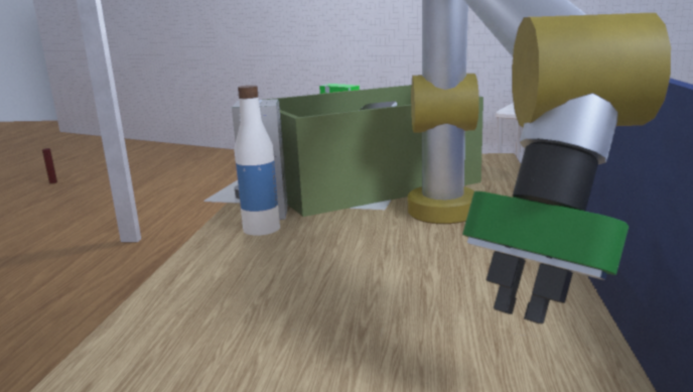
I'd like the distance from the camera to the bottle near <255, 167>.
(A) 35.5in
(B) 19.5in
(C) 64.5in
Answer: A
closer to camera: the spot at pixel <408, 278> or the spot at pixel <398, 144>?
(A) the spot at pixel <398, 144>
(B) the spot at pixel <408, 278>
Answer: B
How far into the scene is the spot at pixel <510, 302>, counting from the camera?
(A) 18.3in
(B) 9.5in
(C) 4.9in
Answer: A
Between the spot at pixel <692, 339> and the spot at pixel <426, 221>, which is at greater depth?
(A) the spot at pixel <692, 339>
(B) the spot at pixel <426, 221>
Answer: B
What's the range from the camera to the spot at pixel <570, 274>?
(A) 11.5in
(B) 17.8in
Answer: B
